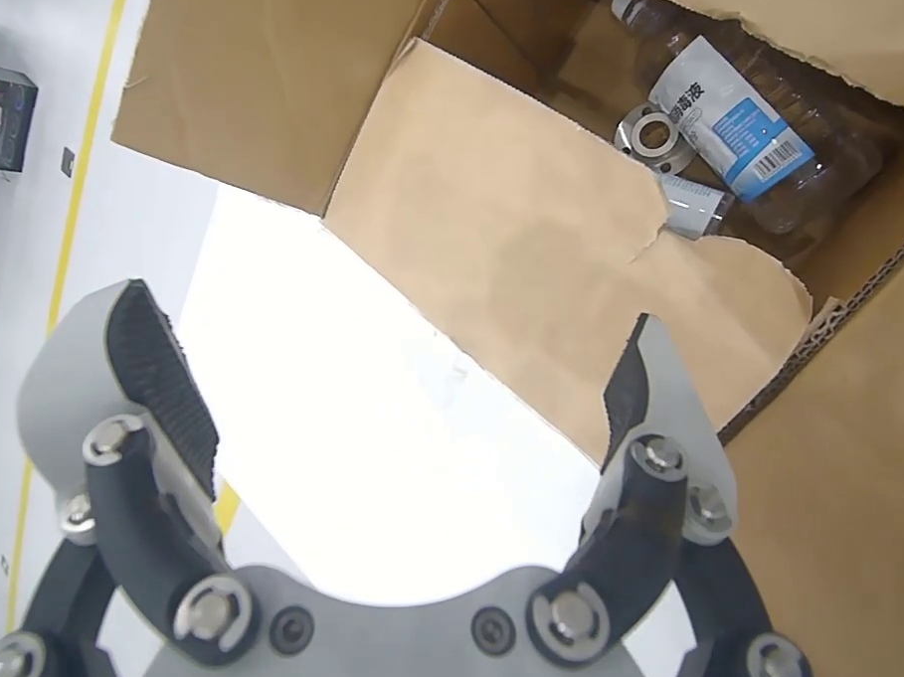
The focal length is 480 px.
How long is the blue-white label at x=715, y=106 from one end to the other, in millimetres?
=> 92 millimetres.
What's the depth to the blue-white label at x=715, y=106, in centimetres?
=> 26.6 centimetres.
